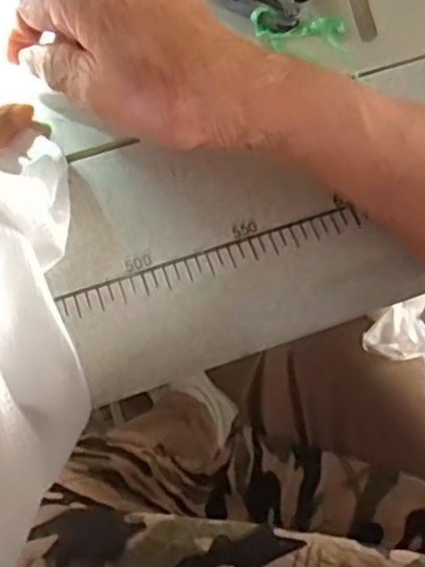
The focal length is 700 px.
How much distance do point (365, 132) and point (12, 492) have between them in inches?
7.55

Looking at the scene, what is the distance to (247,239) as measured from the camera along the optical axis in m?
0.31

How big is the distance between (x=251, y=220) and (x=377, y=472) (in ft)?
0.74

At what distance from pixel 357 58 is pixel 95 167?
143 millimetres

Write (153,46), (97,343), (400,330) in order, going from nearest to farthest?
(153,46)
(97,343)
(400,330)

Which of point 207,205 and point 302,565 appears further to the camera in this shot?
point 302,565

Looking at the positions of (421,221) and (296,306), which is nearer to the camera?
(421,221)

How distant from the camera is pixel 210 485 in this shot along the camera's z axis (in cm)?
65.4

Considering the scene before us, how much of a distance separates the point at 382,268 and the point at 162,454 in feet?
1.28

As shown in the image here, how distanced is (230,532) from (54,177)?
238 millimetres

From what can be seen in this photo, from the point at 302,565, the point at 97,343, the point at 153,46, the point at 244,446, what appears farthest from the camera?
the point at 244,446

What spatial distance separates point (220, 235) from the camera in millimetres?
314

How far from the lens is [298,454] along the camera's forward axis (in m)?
0.51

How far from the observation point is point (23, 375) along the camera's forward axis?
0.29 metres

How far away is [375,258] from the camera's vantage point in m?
0.32

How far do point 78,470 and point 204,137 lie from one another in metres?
0.34

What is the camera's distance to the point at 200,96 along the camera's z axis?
0.26 meters

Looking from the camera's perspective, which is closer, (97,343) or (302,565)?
(97,343)

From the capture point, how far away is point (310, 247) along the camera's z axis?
314 millimetres

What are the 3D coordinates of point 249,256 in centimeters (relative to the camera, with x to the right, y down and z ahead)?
(1.7, -1.2, 31.1)

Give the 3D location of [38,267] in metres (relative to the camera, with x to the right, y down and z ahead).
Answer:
(-0.073, -0.007, 0.293)

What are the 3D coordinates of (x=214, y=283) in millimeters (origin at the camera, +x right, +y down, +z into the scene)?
(1, 0, 304)

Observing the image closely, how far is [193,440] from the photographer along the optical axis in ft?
2.46
